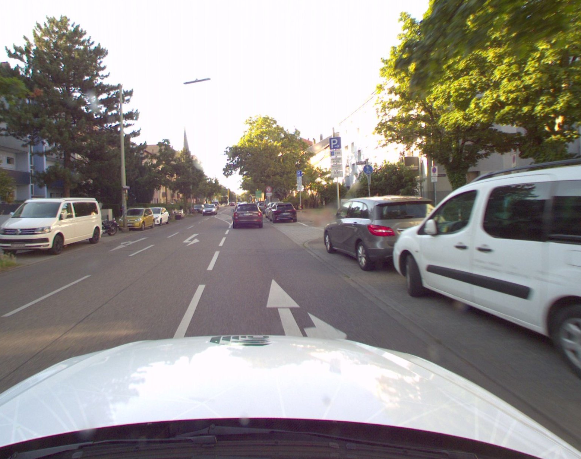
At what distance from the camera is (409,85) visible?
4507 mm

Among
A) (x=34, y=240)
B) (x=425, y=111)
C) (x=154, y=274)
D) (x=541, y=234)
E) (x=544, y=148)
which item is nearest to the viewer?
(x=541, y=234)

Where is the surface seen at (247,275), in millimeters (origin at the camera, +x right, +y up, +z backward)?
(-961, -938, -7609)

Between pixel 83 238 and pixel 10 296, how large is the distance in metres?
8.25

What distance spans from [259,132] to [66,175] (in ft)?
82.2

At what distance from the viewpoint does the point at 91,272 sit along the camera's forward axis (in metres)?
8.18

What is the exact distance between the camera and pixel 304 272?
804 centimetres

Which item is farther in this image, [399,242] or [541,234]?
[399,242]

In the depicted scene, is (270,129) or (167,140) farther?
(270,129)

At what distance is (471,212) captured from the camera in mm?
4543

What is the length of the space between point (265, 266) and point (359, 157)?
39.4 meters

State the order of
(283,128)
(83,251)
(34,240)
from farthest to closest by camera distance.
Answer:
(283,128), (83,251), (34,240)

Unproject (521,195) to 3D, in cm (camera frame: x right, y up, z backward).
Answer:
(223, 35, -396)

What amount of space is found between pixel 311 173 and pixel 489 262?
4571cm

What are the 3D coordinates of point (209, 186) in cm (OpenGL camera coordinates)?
(-1524, 780, -6439)

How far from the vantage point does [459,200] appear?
5020 mm

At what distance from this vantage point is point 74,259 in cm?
1059

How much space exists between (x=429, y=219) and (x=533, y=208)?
160 centimetres

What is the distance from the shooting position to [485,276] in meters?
4.35

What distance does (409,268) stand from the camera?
19.4ft

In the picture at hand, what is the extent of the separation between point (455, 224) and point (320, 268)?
371 cm

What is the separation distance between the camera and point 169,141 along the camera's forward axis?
33112mm

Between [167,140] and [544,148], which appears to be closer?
[544,148]
